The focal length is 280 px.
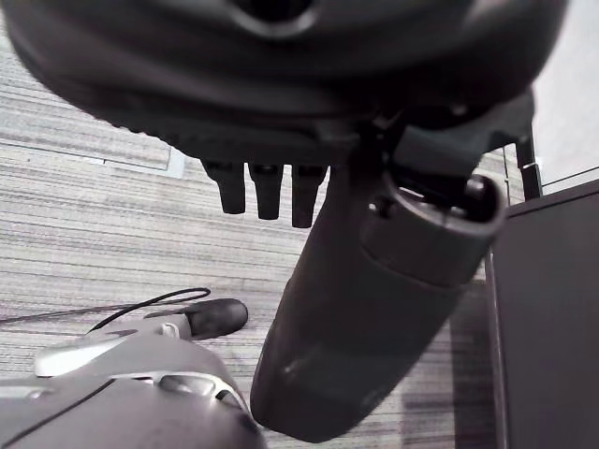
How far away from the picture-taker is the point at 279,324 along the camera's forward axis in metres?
0.107

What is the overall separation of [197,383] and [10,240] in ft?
2.051

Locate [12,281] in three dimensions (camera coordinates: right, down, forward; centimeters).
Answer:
(-52.2, 8.0, 50.9)

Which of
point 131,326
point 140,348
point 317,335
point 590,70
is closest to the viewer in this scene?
point 317,335

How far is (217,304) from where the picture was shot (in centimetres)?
57.2

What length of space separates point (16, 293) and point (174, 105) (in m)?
0.679

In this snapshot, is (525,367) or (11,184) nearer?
(525,367)

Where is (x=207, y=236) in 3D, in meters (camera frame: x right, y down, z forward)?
(-0.205, 0.000, 0.622)

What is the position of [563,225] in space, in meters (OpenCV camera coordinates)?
(0.355, -0.015, 0.381)

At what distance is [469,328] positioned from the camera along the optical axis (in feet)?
2.545

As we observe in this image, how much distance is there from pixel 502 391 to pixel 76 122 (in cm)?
93.4

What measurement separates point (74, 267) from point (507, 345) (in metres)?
0.769

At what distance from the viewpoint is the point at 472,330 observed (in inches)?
30.60

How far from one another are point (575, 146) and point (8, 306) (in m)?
1.411

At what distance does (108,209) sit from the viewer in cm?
57.7

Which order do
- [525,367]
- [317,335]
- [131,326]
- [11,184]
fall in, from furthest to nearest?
[11,184], [525,367], [131,326], [317,335]

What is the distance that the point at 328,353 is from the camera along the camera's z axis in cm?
8.6

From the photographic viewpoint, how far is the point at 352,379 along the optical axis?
0.090m

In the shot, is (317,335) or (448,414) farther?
(448,414)

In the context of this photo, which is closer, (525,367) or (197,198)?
(525,367)

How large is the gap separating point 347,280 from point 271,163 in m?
0.034

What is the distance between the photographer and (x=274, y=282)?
64.3 cm

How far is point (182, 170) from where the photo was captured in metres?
0.633
